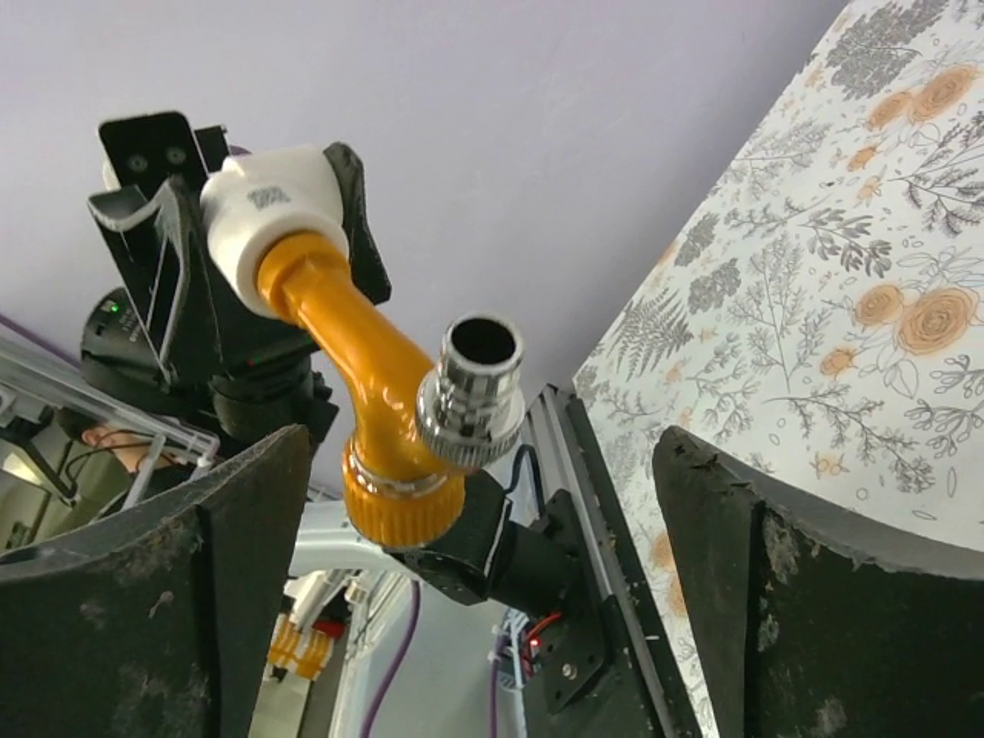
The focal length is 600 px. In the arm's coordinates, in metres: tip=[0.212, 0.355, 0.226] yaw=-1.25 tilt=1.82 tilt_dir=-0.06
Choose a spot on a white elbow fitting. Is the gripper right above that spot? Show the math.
White elbow fitting: at (268, 196)
Spot straight below the gripper: (480, 442)
Error right in the image ≈ 0.007 m, ignoring height (the point only appears left of the landing spot because of the viewpoint)
Error up in the image ≈ 0.056 m
Image right, in the arm's axes = (cos(yaw), sin(yaw)) = (cos(-1.25), sin(-1.25)) = (0.315, -0.949)
Image up, in the arm's axes = (-sin(yaw), cos(yaw)) = (0.949, 0.315)
Move = error right * image right + error up * image up = 0.007 * (0.315, -0.949) + 0.056 * (0.949, 0.315) = (0.055, 0.011) m
New position = tip + move = (0.212, 0.355) + (0.055, 0.011) = (0.267, 0.366) m
Length of the move = sqrt(0.055^2 + 0.011^2) = 0.056 m
Lined up (within 0.02 m)? 0.056 >= 0.02, so no
